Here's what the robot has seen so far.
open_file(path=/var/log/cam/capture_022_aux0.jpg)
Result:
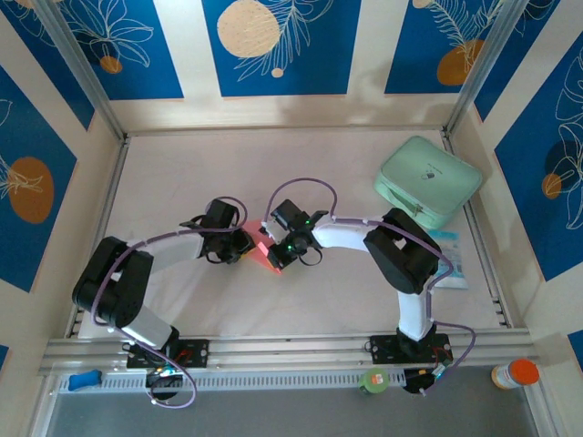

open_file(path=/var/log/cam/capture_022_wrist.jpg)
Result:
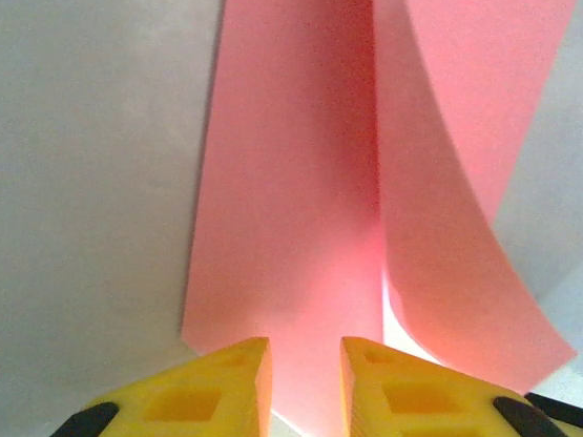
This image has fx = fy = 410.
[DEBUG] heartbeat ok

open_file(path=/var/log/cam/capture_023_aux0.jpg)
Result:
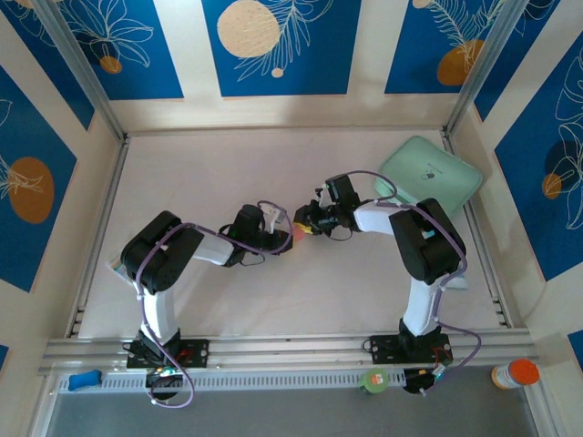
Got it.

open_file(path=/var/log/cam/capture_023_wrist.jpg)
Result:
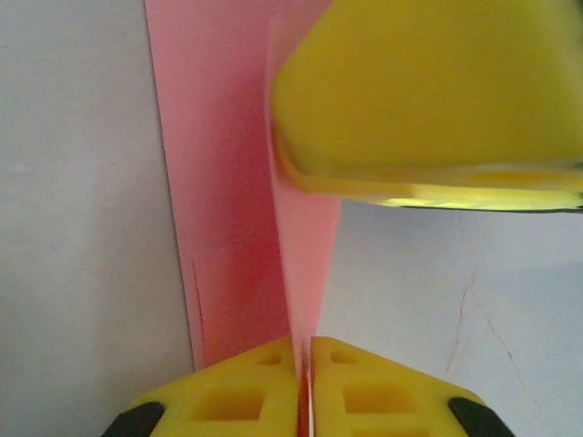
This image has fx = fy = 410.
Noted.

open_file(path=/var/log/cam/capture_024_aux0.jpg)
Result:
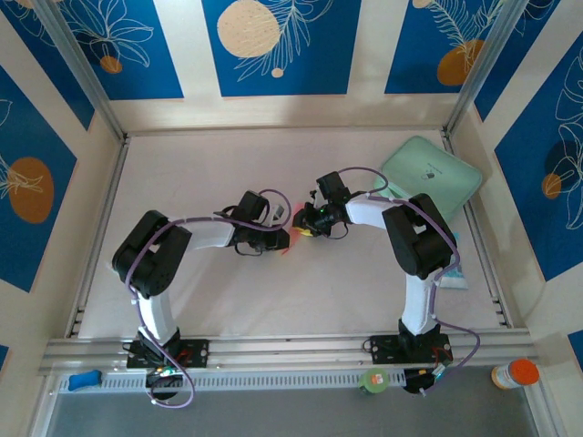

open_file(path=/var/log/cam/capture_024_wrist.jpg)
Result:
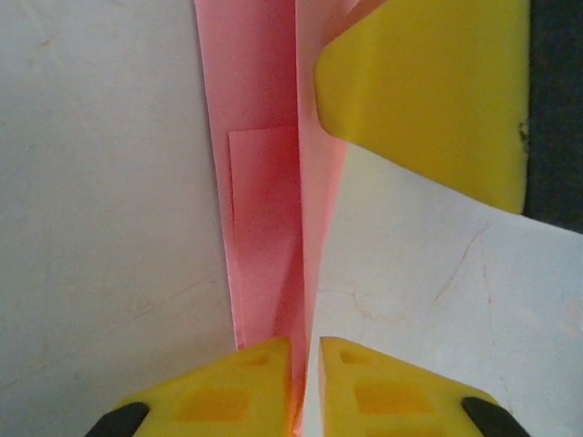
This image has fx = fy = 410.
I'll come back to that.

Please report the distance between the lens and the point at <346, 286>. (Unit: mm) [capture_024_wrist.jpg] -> 120 mm
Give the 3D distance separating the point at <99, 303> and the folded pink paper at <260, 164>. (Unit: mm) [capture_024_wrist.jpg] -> 43 mm
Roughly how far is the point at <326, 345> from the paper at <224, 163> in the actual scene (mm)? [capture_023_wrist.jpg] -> 51 mm
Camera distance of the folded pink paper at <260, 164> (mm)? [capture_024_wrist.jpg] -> 93 mm
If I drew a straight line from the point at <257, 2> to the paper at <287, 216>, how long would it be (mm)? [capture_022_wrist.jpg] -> 44 mm
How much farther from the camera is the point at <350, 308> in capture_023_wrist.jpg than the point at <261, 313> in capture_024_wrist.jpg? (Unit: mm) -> 20 mm
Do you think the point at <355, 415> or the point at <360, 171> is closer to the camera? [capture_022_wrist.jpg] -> the point at <355, 415>
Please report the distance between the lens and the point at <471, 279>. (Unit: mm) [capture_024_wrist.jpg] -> 168 mm
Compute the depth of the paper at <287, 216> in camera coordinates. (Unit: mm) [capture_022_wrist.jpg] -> 93 mm
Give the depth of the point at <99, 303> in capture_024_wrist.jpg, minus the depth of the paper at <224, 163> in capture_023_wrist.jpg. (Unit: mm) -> -27 mm
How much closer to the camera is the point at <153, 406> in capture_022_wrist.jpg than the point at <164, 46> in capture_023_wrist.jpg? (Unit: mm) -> 37 mm
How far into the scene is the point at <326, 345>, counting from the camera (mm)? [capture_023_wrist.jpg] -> 85 mm
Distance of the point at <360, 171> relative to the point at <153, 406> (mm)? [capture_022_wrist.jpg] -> 65 mm
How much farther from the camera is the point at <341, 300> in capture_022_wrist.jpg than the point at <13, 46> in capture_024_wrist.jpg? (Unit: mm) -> 48 mm
